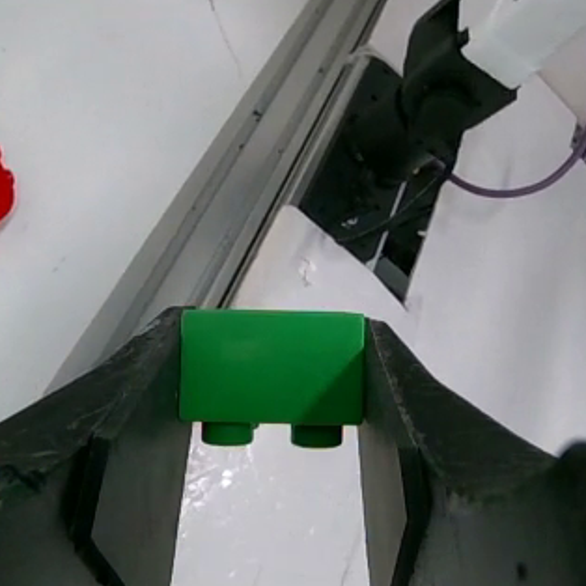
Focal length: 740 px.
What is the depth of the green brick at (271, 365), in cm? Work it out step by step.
Actual span ~ 1.9 cm
Edge pixels: (270, 423), (273, 313)
Span in pixels = sqrt((273 - 270)**2 + (423 - 313)**2) = 110 px
Distance from the camera = focal length * actual span / span in pixels = 740 * 1.9 / 110 = 12.8 cm
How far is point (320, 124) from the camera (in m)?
0.595
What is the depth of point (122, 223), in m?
0.446
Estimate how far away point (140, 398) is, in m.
0.100
